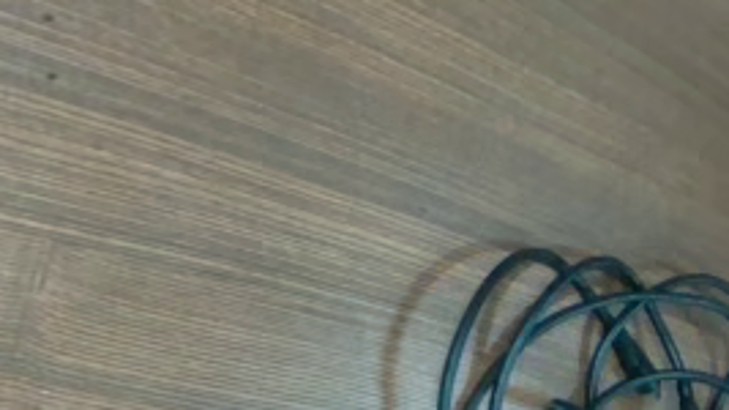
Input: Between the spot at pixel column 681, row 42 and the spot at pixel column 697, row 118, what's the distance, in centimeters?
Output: around 4.4 centimeters
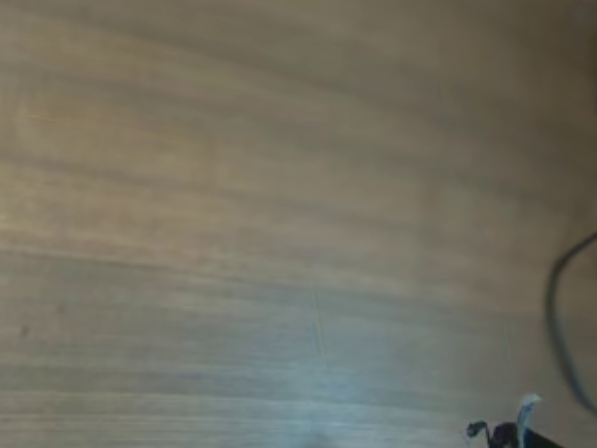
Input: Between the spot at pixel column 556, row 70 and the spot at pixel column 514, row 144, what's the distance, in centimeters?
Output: around 11.5 centimeters
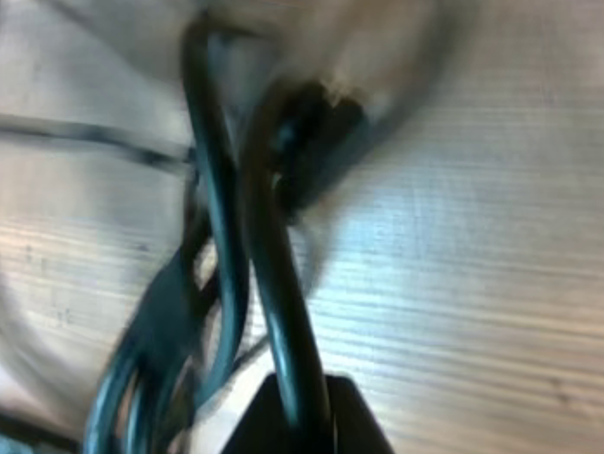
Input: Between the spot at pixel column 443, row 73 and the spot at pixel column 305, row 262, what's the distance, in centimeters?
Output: around 11.1 centimeters
